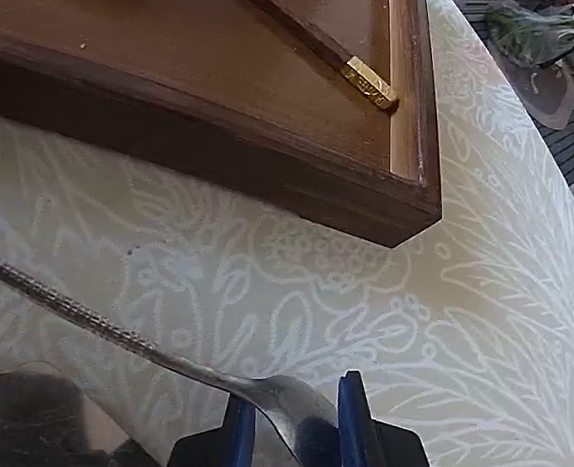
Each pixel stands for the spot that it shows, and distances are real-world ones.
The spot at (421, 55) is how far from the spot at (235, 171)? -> 9.4 centimeters
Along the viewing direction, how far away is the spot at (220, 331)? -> 14.0 centimeters
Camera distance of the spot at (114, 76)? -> 12.4 centimeters
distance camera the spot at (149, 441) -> 12.0 centimeters
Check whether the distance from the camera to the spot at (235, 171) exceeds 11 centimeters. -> Yes
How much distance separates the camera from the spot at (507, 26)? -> 136.8 centimeters
